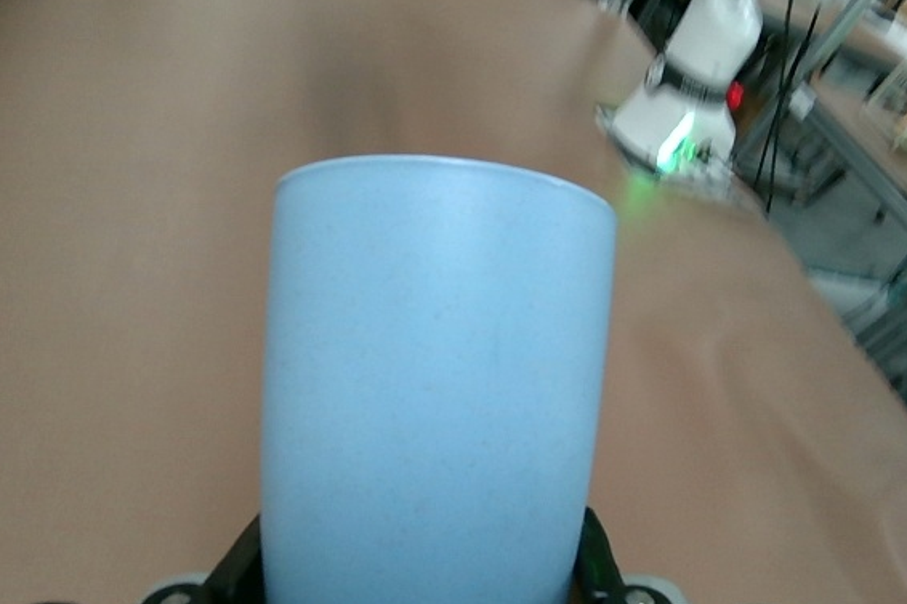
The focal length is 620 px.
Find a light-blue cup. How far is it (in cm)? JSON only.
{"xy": [441, 285], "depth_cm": 12.5}
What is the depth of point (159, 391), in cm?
45.1
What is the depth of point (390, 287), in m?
0.125
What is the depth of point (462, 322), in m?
0.126
